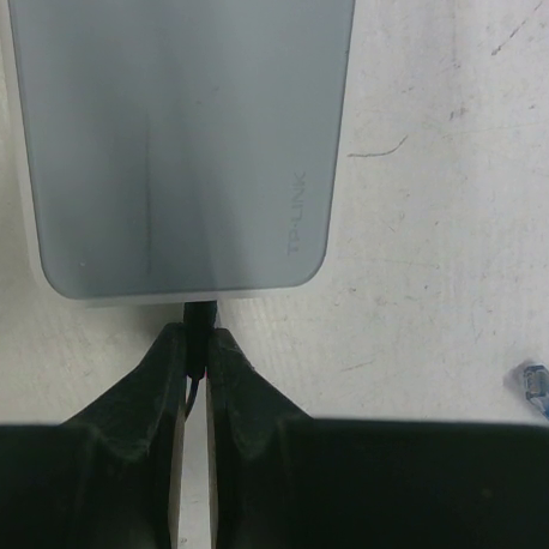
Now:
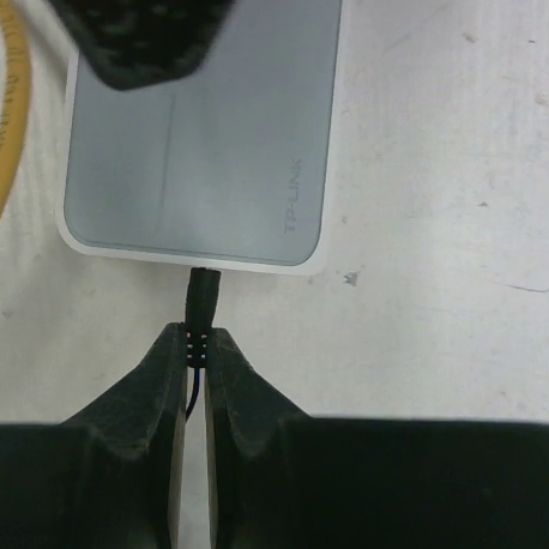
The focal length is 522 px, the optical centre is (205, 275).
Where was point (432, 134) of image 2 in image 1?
out of view
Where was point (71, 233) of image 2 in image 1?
moved
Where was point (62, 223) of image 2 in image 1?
moved
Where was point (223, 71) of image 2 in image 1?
out of view
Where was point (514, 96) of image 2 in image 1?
out of view
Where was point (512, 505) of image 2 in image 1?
on the gripper
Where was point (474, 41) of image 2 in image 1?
out of view
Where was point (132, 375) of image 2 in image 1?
on the gripper
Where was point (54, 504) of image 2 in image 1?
on the gripper
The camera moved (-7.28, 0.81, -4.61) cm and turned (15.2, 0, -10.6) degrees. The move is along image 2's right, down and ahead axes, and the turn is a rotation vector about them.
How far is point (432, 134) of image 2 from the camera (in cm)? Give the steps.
In image 1: out of view, so can't triangulate
Estimated depth ≈ 17.1 cm
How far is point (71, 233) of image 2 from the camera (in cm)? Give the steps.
In image 1: it moved, so can't triangulate
Estimated depth ≈ 12.5 cm
